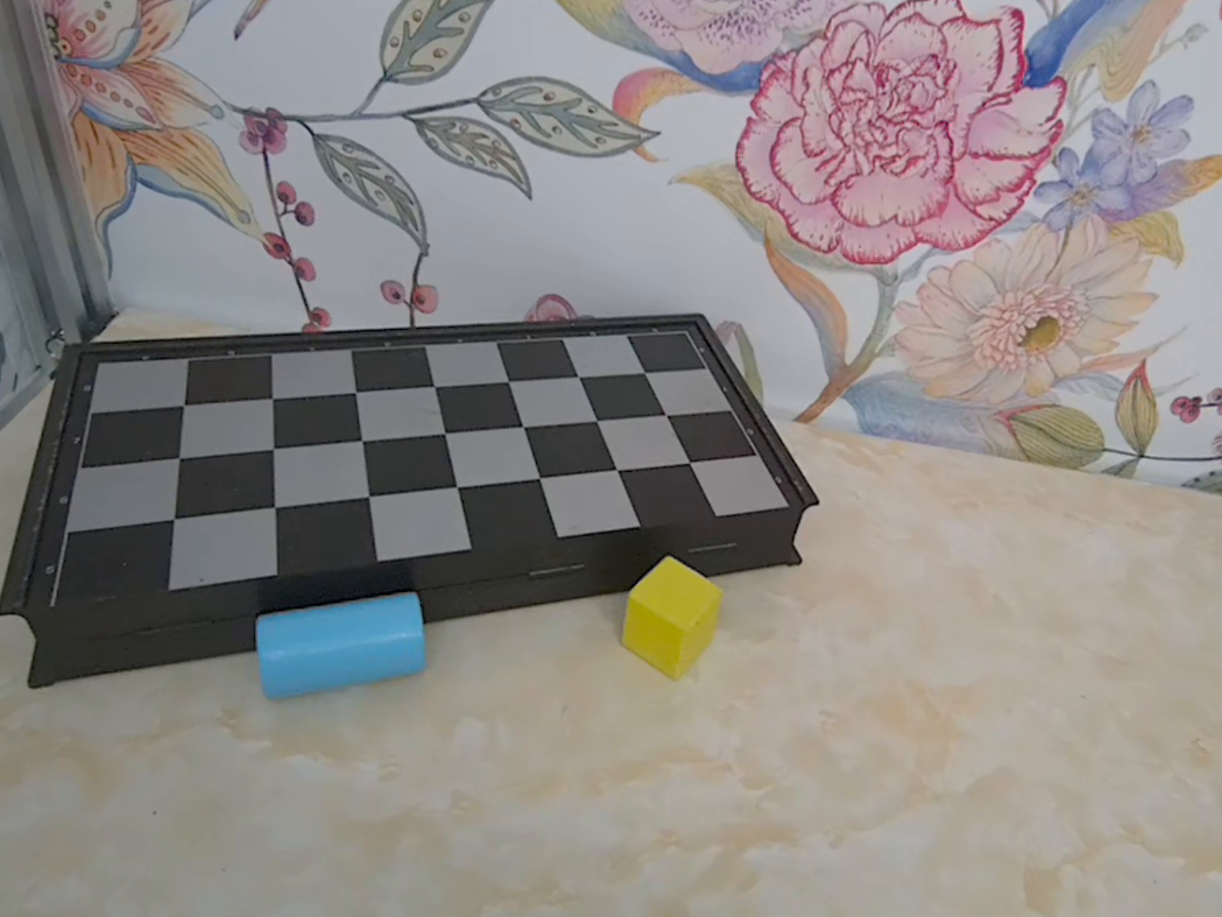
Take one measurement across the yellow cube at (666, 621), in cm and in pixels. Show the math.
True size ≈ 3.9 cm
Edge pixels: (643, 657), (699, 574)
Size in the image = √((699 − 643)² + (657 − 574)²) = 100 px
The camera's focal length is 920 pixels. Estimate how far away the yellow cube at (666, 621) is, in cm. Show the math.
Distance = focal length × true size ÷ size in the image = 920 × 3.9 ÷ 100 = 35.9 cm
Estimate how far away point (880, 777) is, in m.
0.359
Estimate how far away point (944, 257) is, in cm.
49.8
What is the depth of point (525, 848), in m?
0.315
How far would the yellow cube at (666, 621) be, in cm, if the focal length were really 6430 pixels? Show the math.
Distance = focal length × true size ÷ size in the image = 6430 × 3.9 ÷ 100 = 250.8 cm
